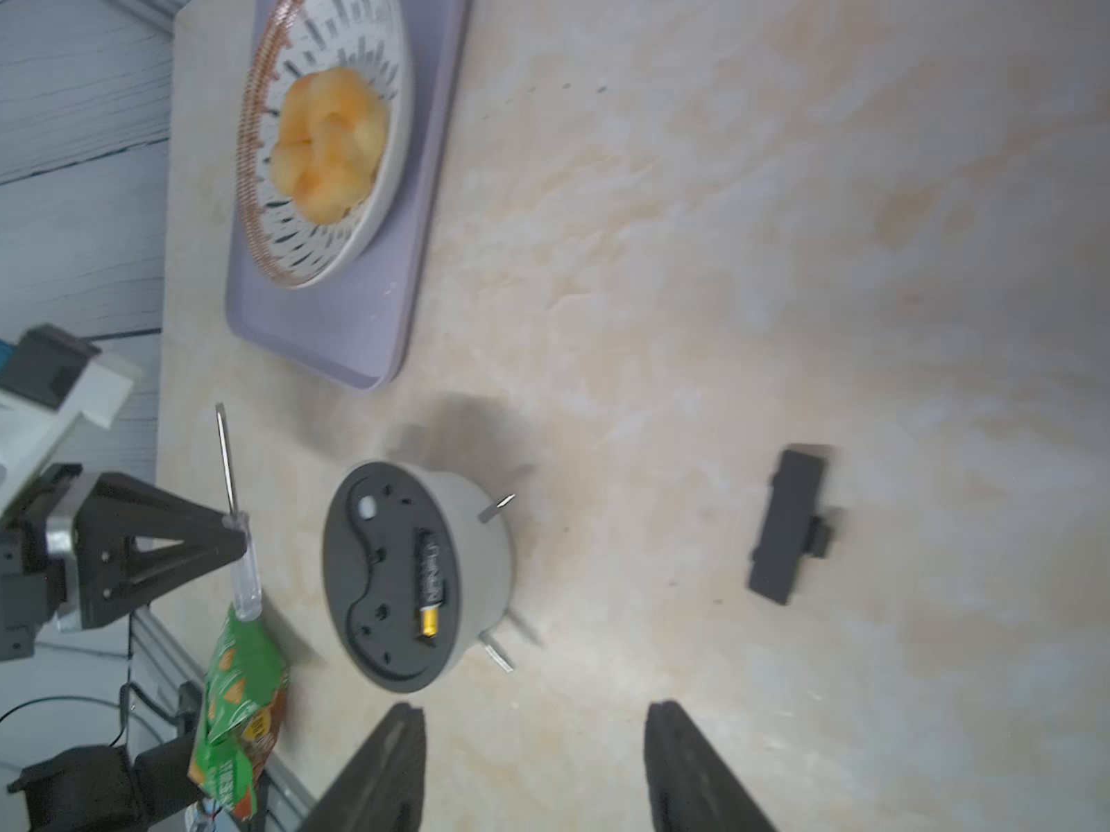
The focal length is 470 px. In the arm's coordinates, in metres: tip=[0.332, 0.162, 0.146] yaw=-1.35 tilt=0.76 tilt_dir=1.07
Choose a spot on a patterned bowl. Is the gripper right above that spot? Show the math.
Patterned bowl: pixel (316, 32)
Where the gripper would land: (717, 571)
Gap right in the image ≈ -0.265 m
Gap up in the image ≈ 0.324 m
Image right, in the arm's axes = (cos(yaw), sin(yaw)) = (cos(-1.35), sin(-1.35)) = (0.219, -0.976)
Image up, in the arm's axes = (-sin(yaw), cos(yaw)) = (0.976, 0.219)
Move = gap right * image right + gap up * image up = -0.265 * (0.219, -0.976) + 0.324 * (0.976, 0.219) = (0.258, 0.330) m
Target = tip + move = (0.332, 0.162) + (0.258, 0.330) = (0.590, 0.492) m
Length of the move = sqrt(0.258^2 + 0.330^2) = 0.419 m
Lined up (within 0.02 m)? 0.419 >= 0.02, so no
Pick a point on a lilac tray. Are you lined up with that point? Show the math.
Lilac tray: pixel (335, 324)
Where the gripper would land: (717, 571)
Gap right in the image ≈ -0.285 m
Gap up in the image ≈ 0.138 m
Image right, in the arm's axes = (cos(yaw), sin(yaw)) = (cos(-1.35), sin(-1.35)) = (0.219, -0.976)
Image up, in the arm's axes = (-sin(yaw), cos(yaw)) = (0.976, 0.219)
Move = gap right * image right + gap up * image up = -0.285 * (0.219, -0.976) + 0.138 * (0.976, 0.219) = (0.072, 0.308) m
Target = tip + move = (0.332, 0.162) + (0.072, 0.308) = (0.404, 0.470) m
Length of the move = sqrt(0.072^2 + 0.308^2) = 0.316 m
Lined up (within 0.02 m)? 0.316 >= 0.02, so no
